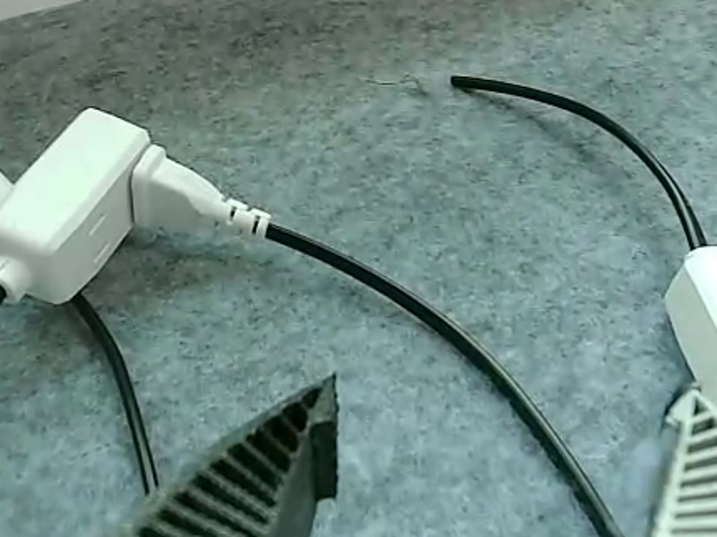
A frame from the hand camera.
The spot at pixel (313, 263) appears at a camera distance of 22 cm.
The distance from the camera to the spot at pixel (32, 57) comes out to 31 cm.
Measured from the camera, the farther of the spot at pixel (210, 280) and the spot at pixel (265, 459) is the spot at pixel (210, 280).
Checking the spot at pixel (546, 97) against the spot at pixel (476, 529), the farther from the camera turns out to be the spot at pixel (546, 97).
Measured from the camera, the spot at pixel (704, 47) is 30 cm away.
